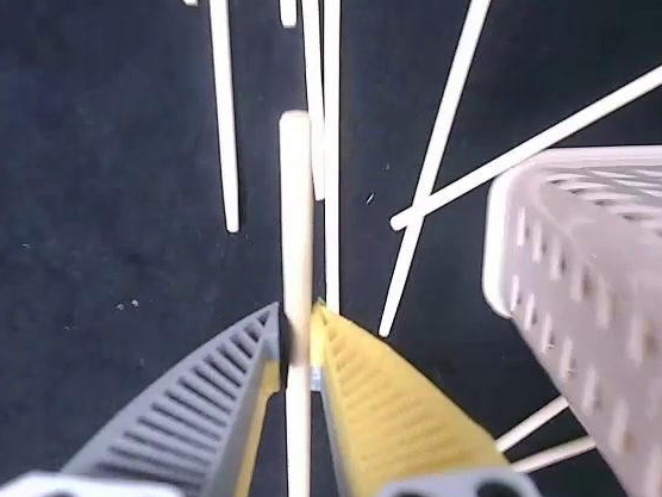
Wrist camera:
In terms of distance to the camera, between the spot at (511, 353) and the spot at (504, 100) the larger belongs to the spot at (511, 353).
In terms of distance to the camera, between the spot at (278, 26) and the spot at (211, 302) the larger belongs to the spot at (211, 302).
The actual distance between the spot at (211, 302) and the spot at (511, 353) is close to 5.4 inches.
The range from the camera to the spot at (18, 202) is 8.6 inches.
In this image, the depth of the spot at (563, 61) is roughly 8.0 inches.
